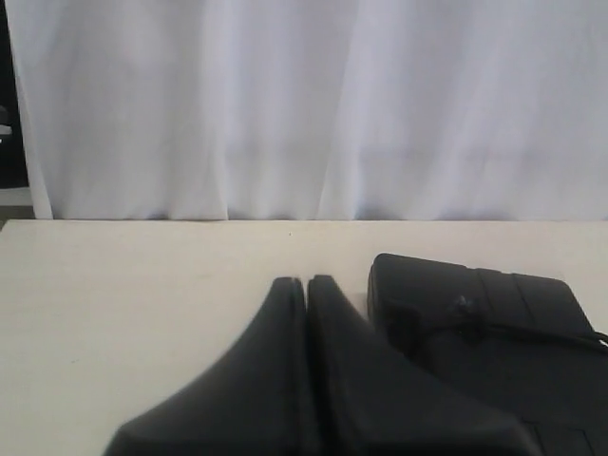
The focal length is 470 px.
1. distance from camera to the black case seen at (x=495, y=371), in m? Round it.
0.40 metres
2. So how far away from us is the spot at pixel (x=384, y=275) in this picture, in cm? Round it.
49 centimetres
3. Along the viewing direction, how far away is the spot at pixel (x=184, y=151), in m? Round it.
0.60 metres
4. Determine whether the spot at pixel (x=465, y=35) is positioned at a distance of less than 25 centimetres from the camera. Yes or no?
no
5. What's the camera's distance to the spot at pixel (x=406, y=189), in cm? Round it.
70 centimetres
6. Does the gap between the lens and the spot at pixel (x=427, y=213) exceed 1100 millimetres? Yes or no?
no
